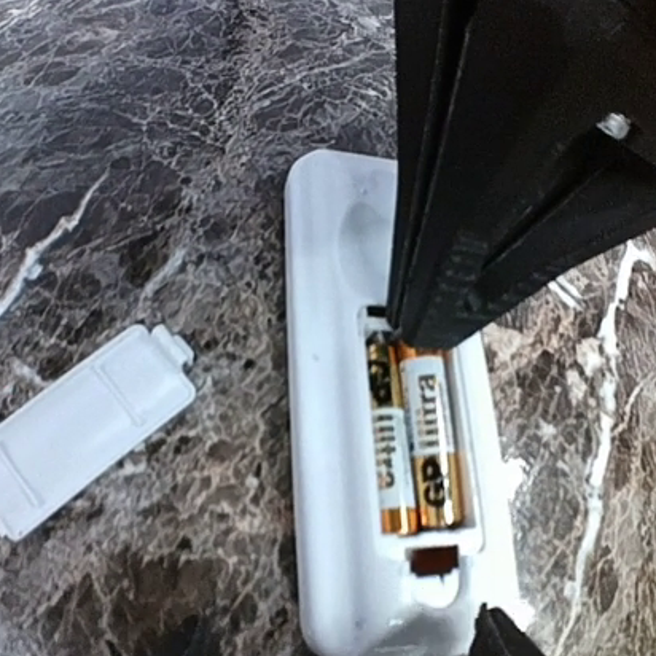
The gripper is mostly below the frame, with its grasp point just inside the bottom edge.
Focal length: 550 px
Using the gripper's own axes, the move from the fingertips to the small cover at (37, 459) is 6.9 centimetres left, 2.1 centimetres up and 2.6 centimetres forward.
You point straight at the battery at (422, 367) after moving 1.7 centimetres right and 3.4 centimetres up.
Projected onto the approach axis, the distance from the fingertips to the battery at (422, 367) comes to 4.7 centimetres.
